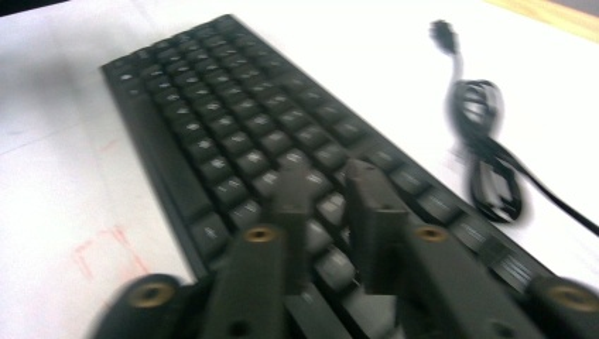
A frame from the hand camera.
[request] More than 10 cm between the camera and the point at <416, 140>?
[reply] Yes.
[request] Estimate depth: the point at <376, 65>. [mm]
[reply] 260 mm.
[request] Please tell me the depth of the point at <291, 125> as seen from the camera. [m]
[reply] 0.190 m.
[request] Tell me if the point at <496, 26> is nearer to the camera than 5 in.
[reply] No.
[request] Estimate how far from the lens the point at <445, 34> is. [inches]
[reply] 10.6 in.
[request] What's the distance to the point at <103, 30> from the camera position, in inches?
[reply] 12.7 in.
